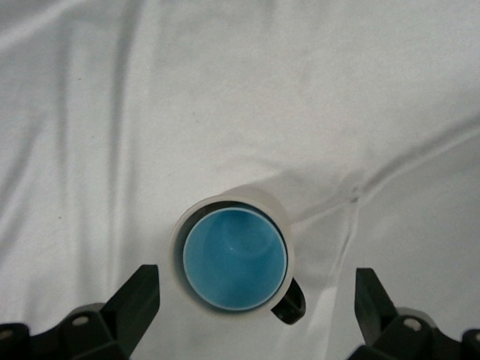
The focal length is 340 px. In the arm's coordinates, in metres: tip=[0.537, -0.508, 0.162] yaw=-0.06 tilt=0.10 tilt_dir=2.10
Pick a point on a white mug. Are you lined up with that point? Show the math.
White mug: at (184, 240)
Spot straight below the gripper: (277, 218)
Offset right in the image ≈ -0.064 m
Offset up in the image ≈ 0.001 m
Image right, in the arm's axes = (cos(yaw), sin(yaw)) = (cos(-0.06), sin(-0.06)) = (0.998, -0.060)
Image up, in the arm's axes = (-sin(yaw), cos(yaw)) = (0.060, 0.998)
Move = offset right × image right + offset up × image up = -0.064 × (0.998, -0.060) + 0.001 × (0.060, 0.998) = (-0.064, 0.005) m
Target = tip + move = (0.537, -0.508) + (-0.064, 0.005) = (0.473, -0.503) m
Distance to move = √((-0.064)² + 0.005²) = 0.064 m
Lined up (within 0.02 m)? 0.064 ≥ 0.02, so no
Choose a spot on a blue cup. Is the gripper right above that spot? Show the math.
Blue cup: at (234, 257)
Spot straight below the gripper: (277, 218)
Offset right in the image ≈ -0.041 m
Offset up in the image ≈ -0.033 m
Image right, in the arm's axes = (cos(yaw), sin(yaw)) = (cos(-0.06), sin(-0.06)) = (0.998, -0.060)
Image up, in the arm's axes = (-sin(yaw), cos(yaw)) = (0.060, 0.998)
Move = offset right × image right + offset up × image up = -0.041 × (0.998, -0.060) + (-0.033) × (0.060, 0.998) = (-0.043, -0.030) m
Target = tip + move = (0.537, -0.508) + (-0.043, -0.030) = (0.494, -0.538) m
Distance to move = √((-0.043)² + (-0.030)²) = 0.052 m
Lined up (within 0.02 m)? 0.052 ≥ 0.02, so no
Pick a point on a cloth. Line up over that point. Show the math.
Cloth: at (346, 76)
Spot straight below the gripper: (277, 218)
Offset right in the image ≈ 0.069 m
Offset up in the image ≈ 0.136 m
Image right, in the arm's axes = (cos(yaw), sin(yaw)) = (cos(-0.06), sin(-0.06)) = (0.998, -0.060)
Image up, in the arm's axes = (-sin(yaw), cos(yaw)) = (0.060, 0.998)
Move = offset right × image right + offset up × image up = 0.069 × (0.998, -0.060) + 0.136 × (0.060, 0.998) = (0.077, 0.132) m
Target = tip + move = (0.537, -0.508) + (0.077, 0.132) = (0.614, -0.376) m
Distance to move = √(0.077² + 0.132²) = 0.153 m
Lined up before the move (within 0.02 m)? 0.153 ≥ 0.02, so no
